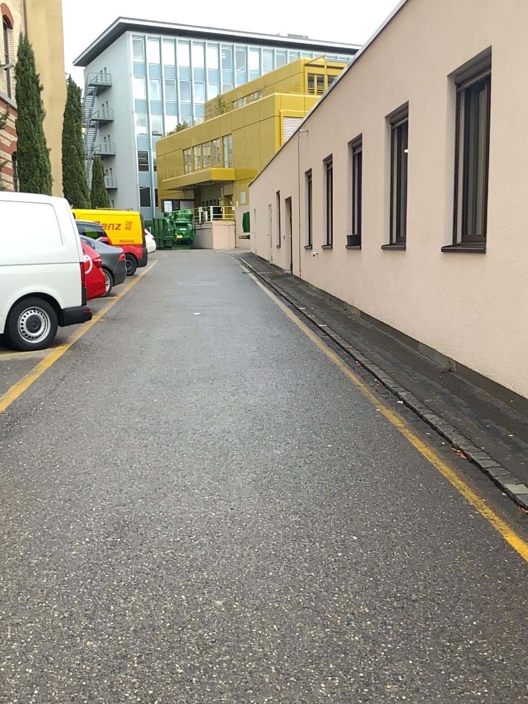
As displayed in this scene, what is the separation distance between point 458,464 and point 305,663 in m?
2.48

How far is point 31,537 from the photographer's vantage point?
3618mm

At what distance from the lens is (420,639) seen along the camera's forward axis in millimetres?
2831

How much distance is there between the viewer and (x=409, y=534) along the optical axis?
3759 millimetres

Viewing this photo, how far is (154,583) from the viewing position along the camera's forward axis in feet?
10.5

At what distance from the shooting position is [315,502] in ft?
13.5

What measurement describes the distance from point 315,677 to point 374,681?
0.20 metres

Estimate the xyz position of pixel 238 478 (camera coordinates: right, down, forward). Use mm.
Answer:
(-153, 758, 4438)

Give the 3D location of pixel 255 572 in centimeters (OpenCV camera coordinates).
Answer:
(-4, 98, 331)

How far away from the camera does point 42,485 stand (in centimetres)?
429

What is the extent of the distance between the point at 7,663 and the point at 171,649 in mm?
576

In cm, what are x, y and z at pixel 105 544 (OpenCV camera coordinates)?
(-76, 93, 356)

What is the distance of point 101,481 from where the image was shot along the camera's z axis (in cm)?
436

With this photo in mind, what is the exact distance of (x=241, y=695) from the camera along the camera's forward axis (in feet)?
8.10

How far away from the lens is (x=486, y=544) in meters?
3.66
